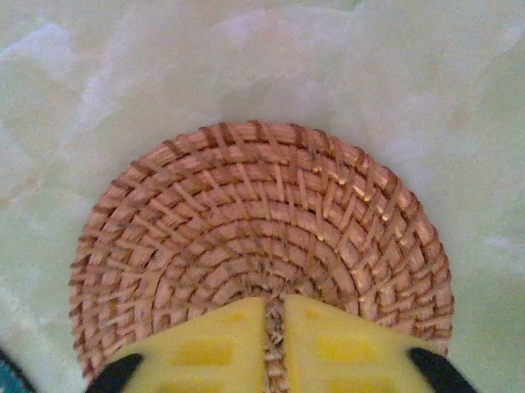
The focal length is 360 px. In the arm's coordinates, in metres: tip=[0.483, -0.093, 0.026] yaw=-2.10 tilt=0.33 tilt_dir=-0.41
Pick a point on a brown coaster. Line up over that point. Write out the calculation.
Brown coaster: pixel (235, 212)
Where the gripper would land: (276, 294)
Gap right in the image: about -0.010 m
Gap up in the image: about 0.025 m
Image right, in the arm's axes = (cos(yaw), sin(yaw)) = (cos(-2.10), sin(-2.10)) = (-0.505, -0.863)
Image up, in the arm's axes = (-sin(yaw), cos(yaw)) = (0.863, -0.505)
Move = gap right * image right + gap up * image up = -0.010 * (-0.505, -0.863) + 0.025 * (0.863, -0.505) = (0.027, -0.004) m
Target = tip + move = (0.483, -0.093) + (0.027, -0.004) = (0.510, -0.097) m
Distance to move = sqrt(0.027^2 + (-0.004)^2) = 0.027 m
Lined up before moving (within 0.02 m)? 0.027 >= 0.02, so no
